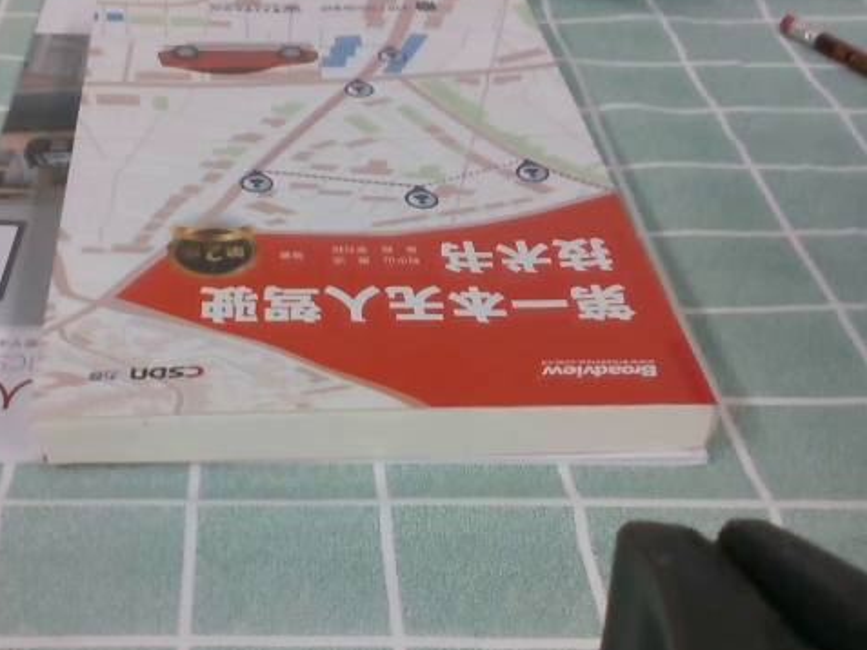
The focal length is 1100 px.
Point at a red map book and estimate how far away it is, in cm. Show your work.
Position in the image: (340, 231)
Opposite edges: (61, 231), (634, 222)
Apparent span = √((634 − 61)² + (231 − 222)²) = 573 px
Real span ≈ 18.1 cm
Distance = focal length × real span / apparent span = 1100 × 18.1 / 573 = 34.7 cm
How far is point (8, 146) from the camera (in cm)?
41.7
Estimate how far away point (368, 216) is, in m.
0.35
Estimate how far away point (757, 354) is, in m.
0.32
